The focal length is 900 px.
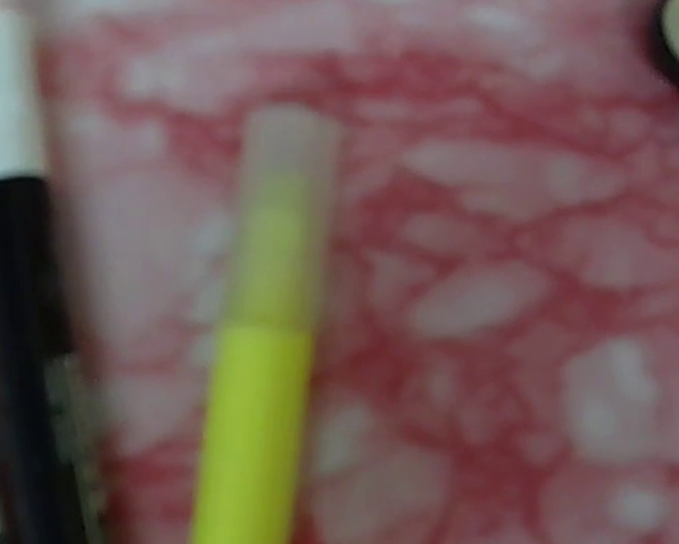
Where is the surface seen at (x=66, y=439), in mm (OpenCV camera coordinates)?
(-43, 27, 136)

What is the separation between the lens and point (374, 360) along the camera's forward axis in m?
0.15

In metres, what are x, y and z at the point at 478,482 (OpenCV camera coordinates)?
(0.024, 0.035, 0.145)

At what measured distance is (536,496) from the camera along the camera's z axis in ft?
0.47

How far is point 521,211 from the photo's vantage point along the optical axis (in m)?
0.15

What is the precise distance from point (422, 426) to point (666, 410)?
4.3 cm

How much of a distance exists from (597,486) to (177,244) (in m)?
0.08

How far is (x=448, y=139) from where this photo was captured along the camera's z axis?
151 mm

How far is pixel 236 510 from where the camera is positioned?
0.437 feet

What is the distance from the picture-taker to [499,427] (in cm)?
14.6

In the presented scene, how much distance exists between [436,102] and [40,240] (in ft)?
0.23

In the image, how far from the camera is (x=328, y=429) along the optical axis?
147 mm

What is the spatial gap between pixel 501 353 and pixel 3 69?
0.10 metres

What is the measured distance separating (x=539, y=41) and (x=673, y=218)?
0.04 m

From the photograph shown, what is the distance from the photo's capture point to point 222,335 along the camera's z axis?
0.455 ft

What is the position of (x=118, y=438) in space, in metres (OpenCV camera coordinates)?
(-0.038, 0.028, 0.148)

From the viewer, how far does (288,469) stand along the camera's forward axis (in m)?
0.14

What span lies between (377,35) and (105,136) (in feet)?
0.17
